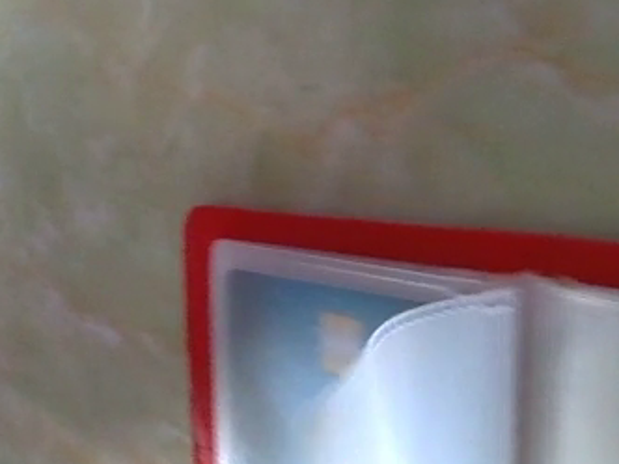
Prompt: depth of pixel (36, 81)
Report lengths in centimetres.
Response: Somewhere near 19 cm.

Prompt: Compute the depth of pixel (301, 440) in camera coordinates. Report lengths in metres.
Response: Looks like 0.15 m.

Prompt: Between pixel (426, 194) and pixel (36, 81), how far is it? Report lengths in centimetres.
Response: 12 cm

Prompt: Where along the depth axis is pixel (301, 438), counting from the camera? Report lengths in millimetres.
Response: Close to 148 mm.

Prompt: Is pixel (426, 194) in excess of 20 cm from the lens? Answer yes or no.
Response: no

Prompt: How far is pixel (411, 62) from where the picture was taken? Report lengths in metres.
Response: Estimated at 0.12 m.

